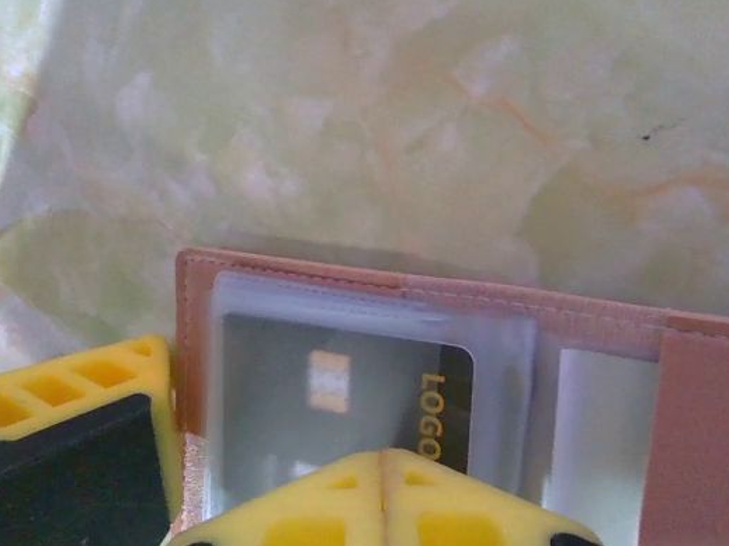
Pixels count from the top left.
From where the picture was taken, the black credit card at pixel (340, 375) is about 0.108 m away.
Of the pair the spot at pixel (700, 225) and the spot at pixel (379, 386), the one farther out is the spot at pixel (379, 386).
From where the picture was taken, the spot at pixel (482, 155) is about 0.098 m away.
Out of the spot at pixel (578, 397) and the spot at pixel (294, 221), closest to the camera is the spot at pixel (578, 397).
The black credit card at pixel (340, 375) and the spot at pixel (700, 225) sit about 0.068 m from each other.
